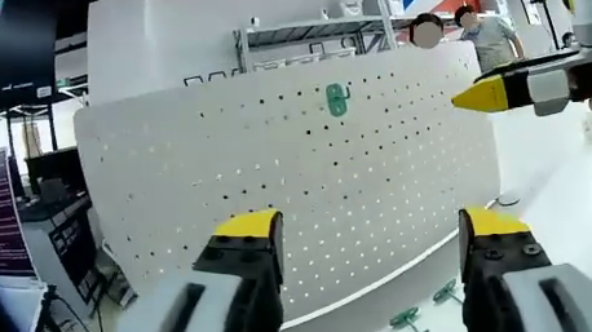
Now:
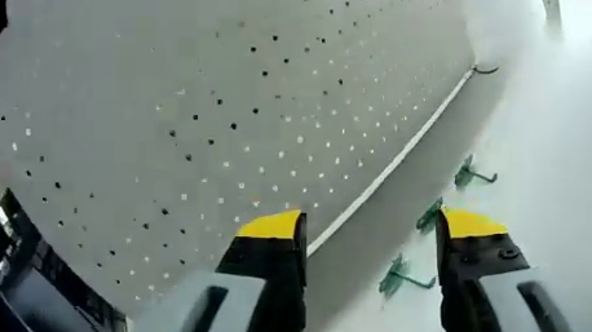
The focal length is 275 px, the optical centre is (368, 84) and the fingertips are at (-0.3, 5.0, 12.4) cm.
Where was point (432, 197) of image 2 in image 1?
[410, 304]
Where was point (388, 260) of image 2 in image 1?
out of view
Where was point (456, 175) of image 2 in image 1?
[436, 293]
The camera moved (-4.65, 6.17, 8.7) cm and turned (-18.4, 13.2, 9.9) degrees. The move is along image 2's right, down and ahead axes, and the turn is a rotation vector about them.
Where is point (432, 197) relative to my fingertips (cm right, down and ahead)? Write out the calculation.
Match in image 1: (410, 304)
Lens distortion: too large to triangulate
Depth ≈ 29.8 cm
Right of the camera ≈ 7.6 cm
Down from the camera ≈ 13.2 cm
Offset = (right, down, depth) - fingertips = (7.6, 13.2, 29.8) - (-0.3, 5.0, 12.4) = (7.9, 8.2, 17.4) cm
Is that point where the fingertips would close? no
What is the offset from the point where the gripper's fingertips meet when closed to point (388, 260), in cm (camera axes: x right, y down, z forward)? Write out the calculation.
Match in image 1: out of view, so can't triangulate
Depth ≈ 23.8 cm
Right of the camera ≈ 2.1 cm
Down from the camera ≈ 17.9 cm
Offset = (right, down, depth) - fingertips = (2.1, 17.9, 23.8) - (-0.3, 5.0, 12.4) = (2.4, 12.9, 11.4) cm
Is that point where the fingertips would close? no
